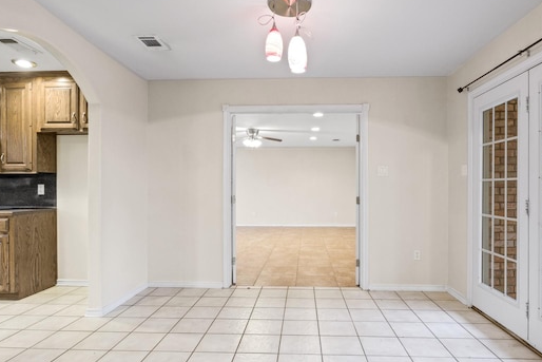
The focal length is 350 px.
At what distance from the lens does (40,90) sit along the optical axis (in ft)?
13.0

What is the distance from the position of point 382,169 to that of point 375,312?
1.59 meters

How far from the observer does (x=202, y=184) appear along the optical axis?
4155 mm

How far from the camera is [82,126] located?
12.9 ft

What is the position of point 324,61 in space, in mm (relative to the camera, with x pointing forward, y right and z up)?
(3534, 542, 1199)

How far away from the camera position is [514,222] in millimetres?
2711

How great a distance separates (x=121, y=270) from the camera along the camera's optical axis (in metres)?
3.64

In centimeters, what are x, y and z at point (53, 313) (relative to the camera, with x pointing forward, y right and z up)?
(334, -204, -125)

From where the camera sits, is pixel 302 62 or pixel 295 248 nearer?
pixel 302 62

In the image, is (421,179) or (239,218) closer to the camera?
(421,179)

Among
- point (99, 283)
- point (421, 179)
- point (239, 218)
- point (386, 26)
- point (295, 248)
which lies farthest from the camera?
point (239, 218)

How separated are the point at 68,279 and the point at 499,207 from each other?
4717 mm

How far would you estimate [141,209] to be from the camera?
4.08 metres

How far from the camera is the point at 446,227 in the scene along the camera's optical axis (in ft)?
12.6

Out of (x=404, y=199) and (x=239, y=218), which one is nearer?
(x=404, y=199)

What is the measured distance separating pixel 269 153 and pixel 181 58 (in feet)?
23.5

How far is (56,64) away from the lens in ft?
12.4

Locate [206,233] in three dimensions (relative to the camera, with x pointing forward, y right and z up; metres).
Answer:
(4.13, -0.76, -0.62)

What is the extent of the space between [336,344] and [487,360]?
1025 millimetres

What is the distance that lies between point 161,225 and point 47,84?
1951mm

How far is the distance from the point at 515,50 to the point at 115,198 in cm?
375

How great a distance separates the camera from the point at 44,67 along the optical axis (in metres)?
3.82

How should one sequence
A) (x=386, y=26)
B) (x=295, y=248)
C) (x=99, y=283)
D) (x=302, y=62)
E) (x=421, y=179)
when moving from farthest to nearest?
1. (x=295, y=248)
2. (x=421, y=179)
3. (x=99, y=283)
4. (x=386, y=26)
5. (x=302, y=62)
